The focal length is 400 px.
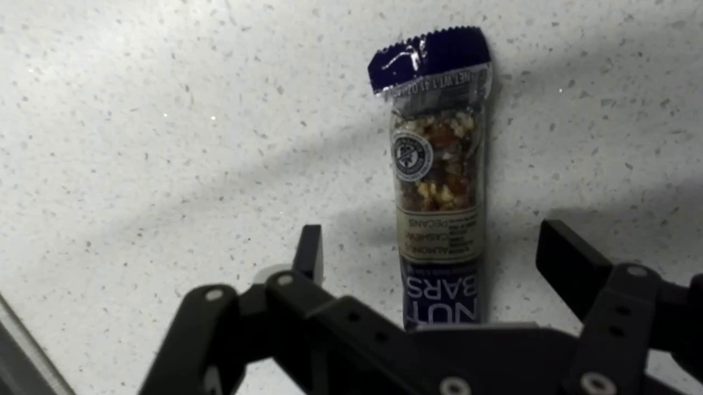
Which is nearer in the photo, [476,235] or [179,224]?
[476,235]

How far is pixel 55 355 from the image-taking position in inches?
9.46

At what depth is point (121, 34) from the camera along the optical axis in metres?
0.169

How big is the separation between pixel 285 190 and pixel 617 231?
0.473 feet

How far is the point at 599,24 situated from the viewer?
0.146 metres

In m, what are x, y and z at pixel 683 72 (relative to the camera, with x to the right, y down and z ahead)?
(0.120, -0.046, 0.147)

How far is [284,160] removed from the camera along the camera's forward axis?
179mm

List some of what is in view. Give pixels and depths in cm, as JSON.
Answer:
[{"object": "nut bar", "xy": [440, 159], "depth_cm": 15.3}]

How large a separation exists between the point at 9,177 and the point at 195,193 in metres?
0.097

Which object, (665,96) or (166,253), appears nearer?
(665,96)

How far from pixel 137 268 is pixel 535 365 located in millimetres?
196

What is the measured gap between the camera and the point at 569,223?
0.563 feet

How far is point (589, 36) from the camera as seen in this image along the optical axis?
14.7 centimetres

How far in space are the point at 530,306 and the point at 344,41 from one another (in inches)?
5.70

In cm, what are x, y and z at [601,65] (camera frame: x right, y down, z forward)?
(9.2, -4.9, 15.0)

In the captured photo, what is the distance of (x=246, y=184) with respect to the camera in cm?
18.5

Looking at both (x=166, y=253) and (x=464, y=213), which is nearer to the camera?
(x=464, y=213)

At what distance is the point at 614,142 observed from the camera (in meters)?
0.159
